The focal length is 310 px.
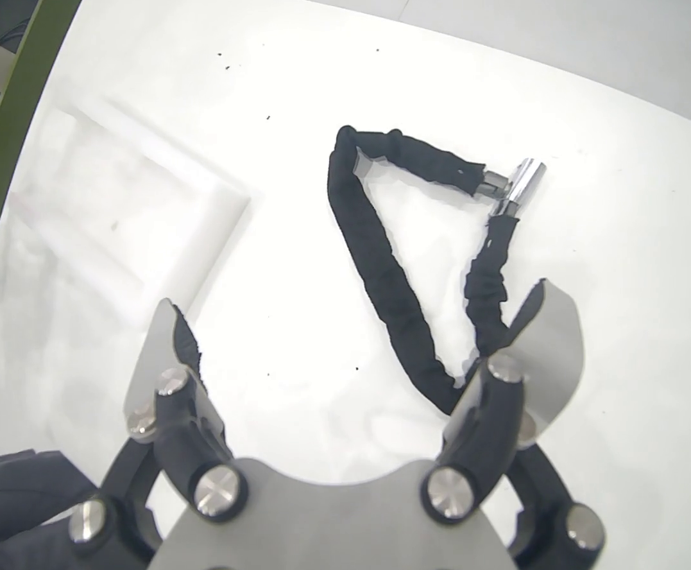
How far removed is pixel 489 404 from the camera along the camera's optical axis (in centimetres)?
6.9

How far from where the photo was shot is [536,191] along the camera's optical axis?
0.235 meters

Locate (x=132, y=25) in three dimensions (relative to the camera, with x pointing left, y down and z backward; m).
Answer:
(0.250, -0.306, -0.330)

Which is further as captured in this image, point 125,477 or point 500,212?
point 500,212

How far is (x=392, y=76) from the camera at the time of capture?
26.1cm

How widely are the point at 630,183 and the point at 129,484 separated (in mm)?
327

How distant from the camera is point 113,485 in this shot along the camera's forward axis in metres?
0.069

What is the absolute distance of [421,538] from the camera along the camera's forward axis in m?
0.051

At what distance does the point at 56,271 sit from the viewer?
36.3 centimetres

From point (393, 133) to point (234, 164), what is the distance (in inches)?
6.25

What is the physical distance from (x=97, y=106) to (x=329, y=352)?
1.099 feet

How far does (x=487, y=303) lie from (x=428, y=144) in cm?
12.8

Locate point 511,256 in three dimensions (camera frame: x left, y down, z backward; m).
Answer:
(-0.129, -0.022, -0.240)

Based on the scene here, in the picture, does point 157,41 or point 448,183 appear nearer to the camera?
point 448,183

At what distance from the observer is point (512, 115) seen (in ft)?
0.783

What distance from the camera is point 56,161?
339 millimetres

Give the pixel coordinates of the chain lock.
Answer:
(385, 262)

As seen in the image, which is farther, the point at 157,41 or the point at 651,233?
the point at 157,41
